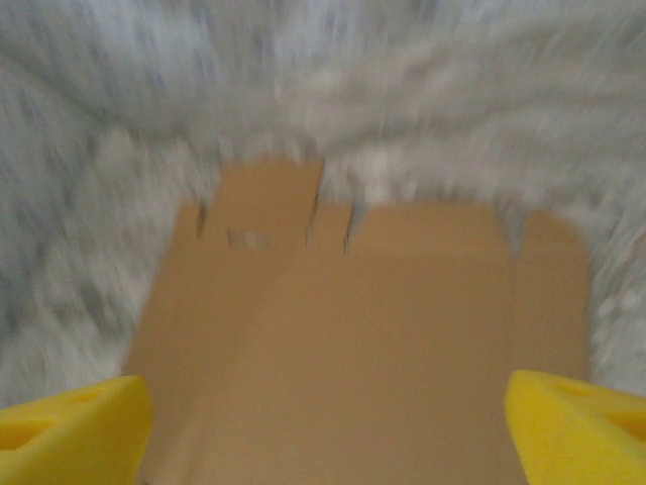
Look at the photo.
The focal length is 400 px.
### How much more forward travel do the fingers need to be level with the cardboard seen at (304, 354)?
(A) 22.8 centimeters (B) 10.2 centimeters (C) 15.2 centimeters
(A)

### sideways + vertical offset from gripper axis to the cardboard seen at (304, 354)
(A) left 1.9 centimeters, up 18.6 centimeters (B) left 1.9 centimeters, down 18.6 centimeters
(B)

